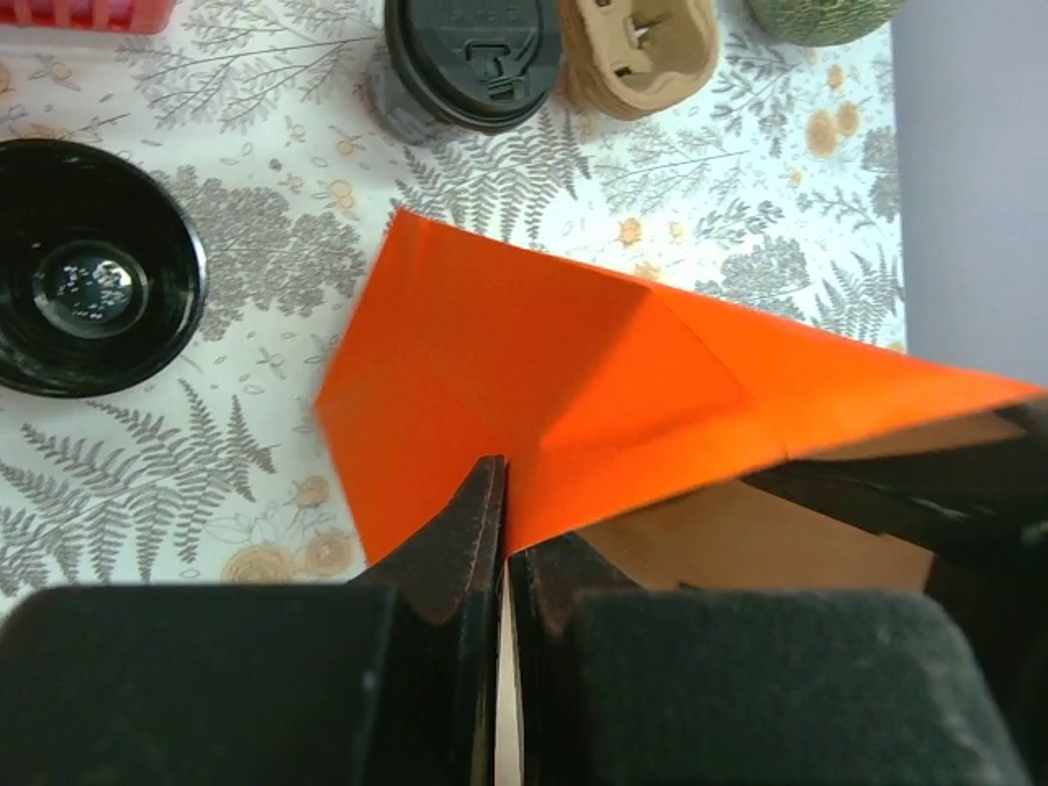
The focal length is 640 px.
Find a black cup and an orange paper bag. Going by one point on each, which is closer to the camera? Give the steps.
Black cup: at (103, 279), depth ≈ 30.1 cm
Orange paper bag: at (639, 402), depth ≈ 12.0 cm
Compare the depths: 12.0 < 30.1
Closer: orange paper bag
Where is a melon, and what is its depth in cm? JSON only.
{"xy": [809, 28], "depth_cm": 45.9}
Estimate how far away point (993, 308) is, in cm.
61.6
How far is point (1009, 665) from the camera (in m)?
0.164
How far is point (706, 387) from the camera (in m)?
0.118
